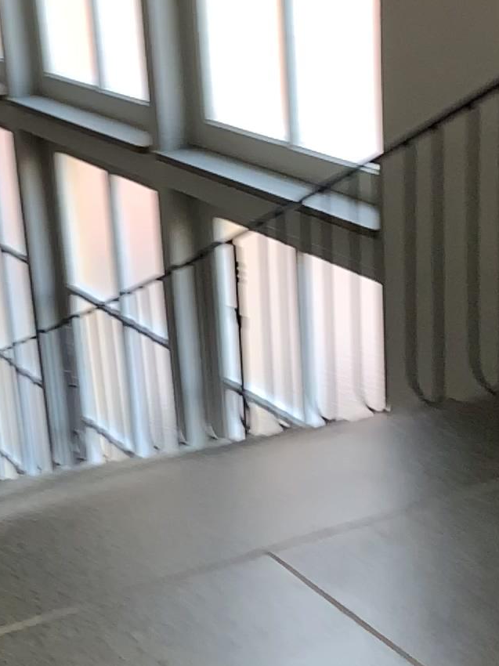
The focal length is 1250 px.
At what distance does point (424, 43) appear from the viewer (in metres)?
3.91

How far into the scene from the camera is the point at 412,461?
3010mm

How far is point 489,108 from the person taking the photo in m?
3.79

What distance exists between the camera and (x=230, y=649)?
7.85 ft

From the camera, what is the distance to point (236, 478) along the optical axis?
297cm

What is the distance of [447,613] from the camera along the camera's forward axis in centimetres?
246

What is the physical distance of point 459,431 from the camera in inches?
124

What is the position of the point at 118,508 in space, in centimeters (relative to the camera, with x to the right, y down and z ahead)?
(-30, 39, 287)

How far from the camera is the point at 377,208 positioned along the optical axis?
437 centimetres

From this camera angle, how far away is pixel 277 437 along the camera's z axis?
3187mm
